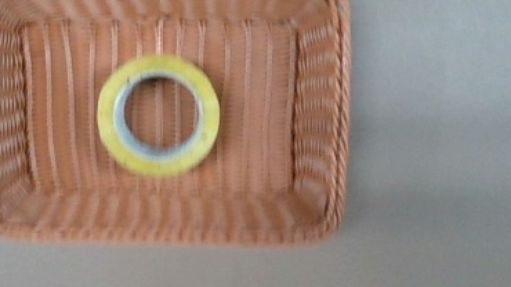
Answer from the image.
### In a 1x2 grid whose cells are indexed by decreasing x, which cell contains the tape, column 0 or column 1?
Column 1.

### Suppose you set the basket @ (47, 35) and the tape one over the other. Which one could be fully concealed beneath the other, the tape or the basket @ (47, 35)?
The tape.

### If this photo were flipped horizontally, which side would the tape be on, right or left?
Right.

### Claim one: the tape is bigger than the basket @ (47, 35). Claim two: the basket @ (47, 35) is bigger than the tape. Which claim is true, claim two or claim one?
Claim two.

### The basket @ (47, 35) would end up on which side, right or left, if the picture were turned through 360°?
Left.

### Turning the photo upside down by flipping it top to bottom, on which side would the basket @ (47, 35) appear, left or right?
Left.

